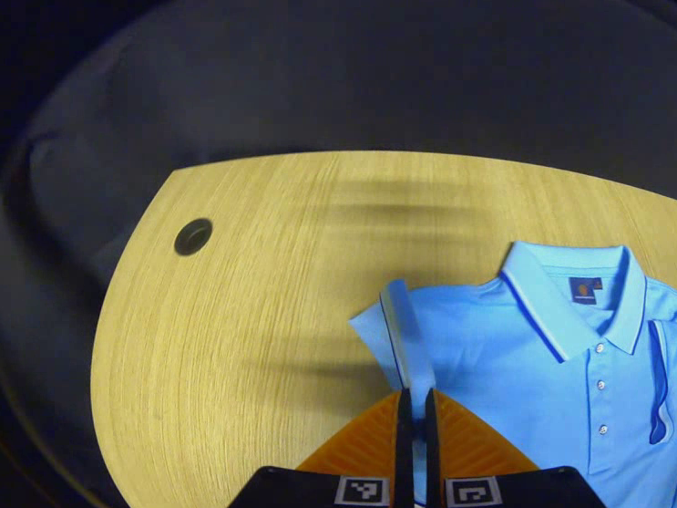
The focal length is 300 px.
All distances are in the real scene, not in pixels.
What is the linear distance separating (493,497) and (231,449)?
0.242 m

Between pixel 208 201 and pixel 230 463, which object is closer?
pixel 230 463

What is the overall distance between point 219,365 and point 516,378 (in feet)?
0.852

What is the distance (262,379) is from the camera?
0.225 m

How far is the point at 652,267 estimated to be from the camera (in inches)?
7.38

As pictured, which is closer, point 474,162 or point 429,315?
point 429,315

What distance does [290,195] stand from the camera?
1.105 ft

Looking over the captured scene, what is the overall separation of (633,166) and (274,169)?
0.484 m

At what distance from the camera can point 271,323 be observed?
25.2 cm

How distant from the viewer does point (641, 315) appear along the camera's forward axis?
158mm

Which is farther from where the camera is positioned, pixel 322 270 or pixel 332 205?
pixel 332 205

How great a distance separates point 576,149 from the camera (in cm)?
24.2

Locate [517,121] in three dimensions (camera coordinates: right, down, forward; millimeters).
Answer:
(177, -172, 242)

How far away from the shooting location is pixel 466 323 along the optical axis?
0.207 m

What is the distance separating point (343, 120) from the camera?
12.11 inches

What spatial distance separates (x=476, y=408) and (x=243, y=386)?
19.5 centimetres

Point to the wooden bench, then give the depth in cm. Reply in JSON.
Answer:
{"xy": [237, 341], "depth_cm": 25.0}

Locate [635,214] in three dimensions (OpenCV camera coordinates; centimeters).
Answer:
(37.7, -7.7, 23.0)
